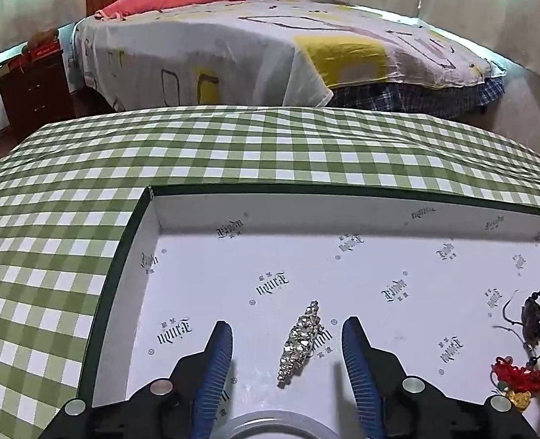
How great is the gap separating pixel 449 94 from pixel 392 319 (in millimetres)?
921

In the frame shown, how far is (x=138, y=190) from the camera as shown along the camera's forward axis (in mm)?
228

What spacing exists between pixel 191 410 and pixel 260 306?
0.299ft

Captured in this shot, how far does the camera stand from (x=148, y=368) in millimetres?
127

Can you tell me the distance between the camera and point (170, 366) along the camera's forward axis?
12.9 centimetres

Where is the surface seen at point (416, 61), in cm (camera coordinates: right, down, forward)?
(33.1, -37.8, 58.1)

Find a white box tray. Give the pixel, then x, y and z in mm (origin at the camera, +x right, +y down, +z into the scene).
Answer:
[145,263], at (-72, 24, 164)

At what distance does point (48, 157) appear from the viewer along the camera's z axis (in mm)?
271

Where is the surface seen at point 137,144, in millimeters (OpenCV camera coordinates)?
(-131, -76, 276)

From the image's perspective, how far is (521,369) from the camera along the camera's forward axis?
11.2 centimetres

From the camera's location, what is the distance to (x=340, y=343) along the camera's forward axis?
14.1 centimetres

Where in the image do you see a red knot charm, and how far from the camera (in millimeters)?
[514, 375], 111 millimeters

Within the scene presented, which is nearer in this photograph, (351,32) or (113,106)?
(351,32)

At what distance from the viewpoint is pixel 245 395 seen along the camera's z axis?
0.121 meters

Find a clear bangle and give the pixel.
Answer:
(264, 422)

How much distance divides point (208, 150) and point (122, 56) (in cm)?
90.9

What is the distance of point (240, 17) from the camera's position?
594 mm

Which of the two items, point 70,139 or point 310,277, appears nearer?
point 310,277

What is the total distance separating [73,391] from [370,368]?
144mm

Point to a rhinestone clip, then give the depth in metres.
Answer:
[301, 343], 0.135 metres

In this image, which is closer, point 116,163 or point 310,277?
point 310,277
